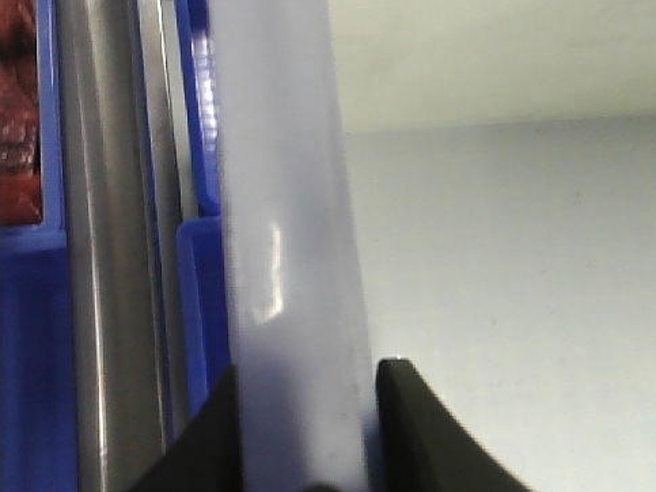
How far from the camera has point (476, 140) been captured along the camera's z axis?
32.2 centimetres

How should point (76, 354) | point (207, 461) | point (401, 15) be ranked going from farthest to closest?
1. point (76, 354)
2. point (401, 15)
3. point (207, 461)

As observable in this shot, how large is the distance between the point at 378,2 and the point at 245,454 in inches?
6.66

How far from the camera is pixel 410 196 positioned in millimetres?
322

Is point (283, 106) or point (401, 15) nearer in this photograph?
point (283, 106)

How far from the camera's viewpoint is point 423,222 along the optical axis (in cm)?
31.7

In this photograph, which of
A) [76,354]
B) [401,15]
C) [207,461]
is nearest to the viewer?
[207,461]

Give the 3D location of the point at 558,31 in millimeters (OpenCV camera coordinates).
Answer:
(82, -76, 241)

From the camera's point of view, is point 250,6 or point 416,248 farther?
point 416,248

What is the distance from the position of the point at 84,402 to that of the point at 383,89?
180mm

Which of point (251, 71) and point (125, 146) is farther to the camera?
point (125, 146)

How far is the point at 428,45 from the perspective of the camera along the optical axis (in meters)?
0.24

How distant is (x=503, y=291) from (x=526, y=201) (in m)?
0.05

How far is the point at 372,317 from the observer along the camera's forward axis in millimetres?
317

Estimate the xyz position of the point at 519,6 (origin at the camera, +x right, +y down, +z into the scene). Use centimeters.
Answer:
(6.4, -8.0, 22.5)

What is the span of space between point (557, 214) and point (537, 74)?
0.08 m

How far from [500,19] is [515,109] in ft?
0.27

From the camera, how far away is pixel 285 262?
0.311 ft

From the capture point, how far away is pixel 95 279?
0.973ft

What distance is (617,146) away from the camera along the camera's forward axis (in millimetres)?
335

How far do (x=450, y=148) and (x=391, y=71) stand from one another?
0.07 metres

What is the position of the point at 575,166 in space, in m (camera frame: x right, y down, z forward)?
(0.120, -0.039, 0.329)

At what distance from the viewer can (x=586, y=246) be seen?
0.32m
